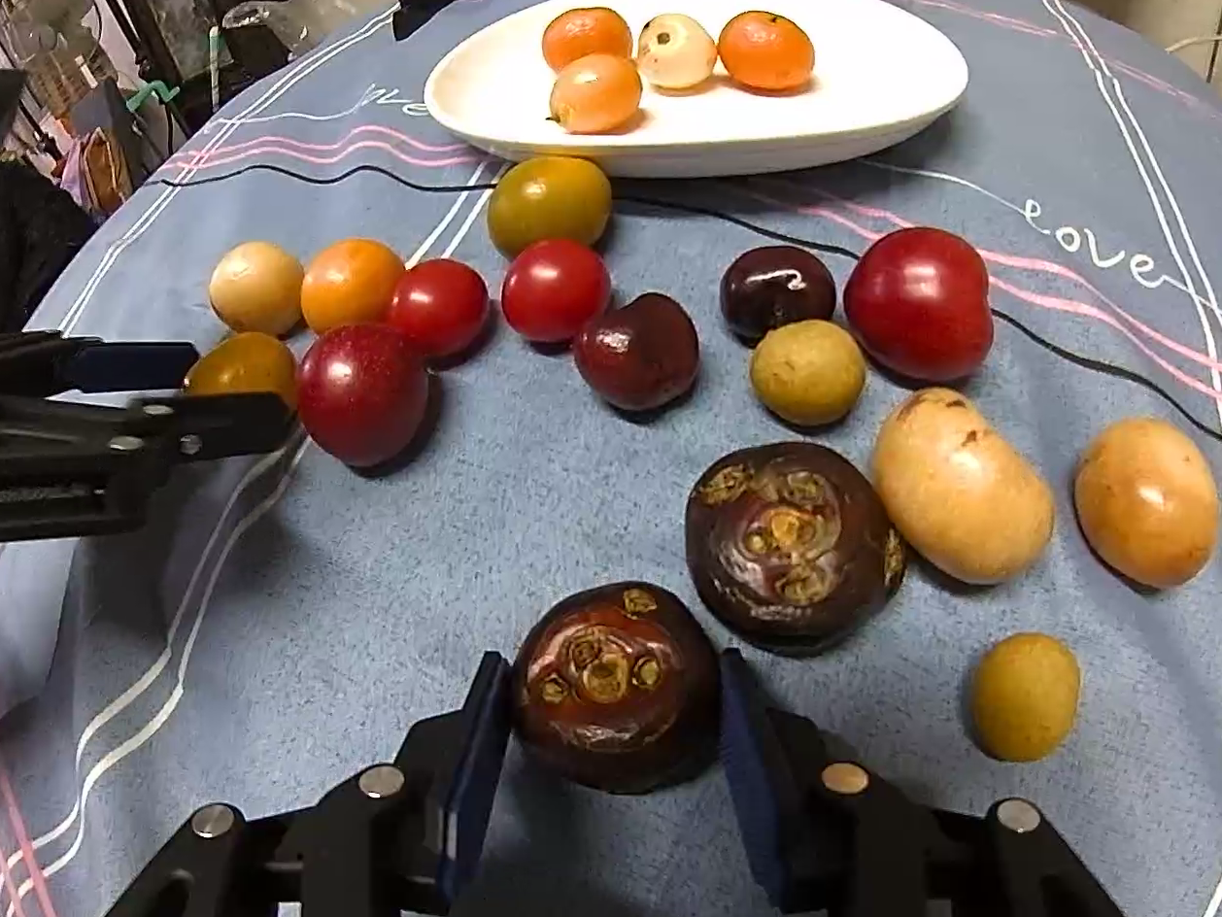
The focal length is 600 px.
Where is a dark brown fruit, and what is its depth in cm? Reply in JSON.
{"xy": [615, 672], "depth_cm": 10.6}
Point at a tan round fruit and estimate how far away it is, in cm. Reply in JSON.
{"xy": [804, 370], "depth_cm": 13.3}
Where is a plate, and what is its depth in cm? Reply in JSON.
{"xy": [885, 76], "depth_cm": 20.5}
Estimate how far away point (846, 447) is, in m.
0.14
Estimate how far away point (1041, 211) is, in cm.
16.7
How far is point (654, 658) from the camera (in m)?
0.11
